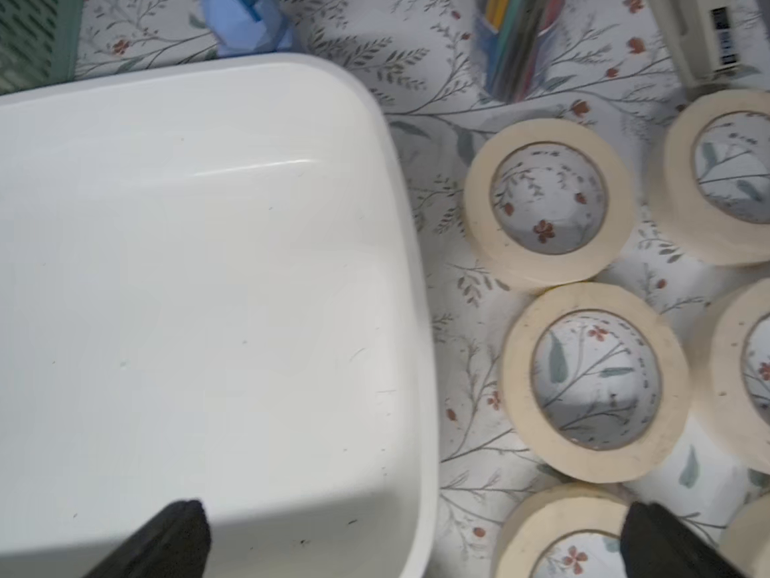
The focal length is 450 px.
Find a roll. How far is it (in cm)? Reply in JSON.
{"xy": [746, 175], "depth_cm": 34.6}
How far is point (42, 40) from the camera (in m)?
0.396
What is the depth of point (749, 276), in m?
0.327
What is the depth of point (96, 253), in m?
0.364
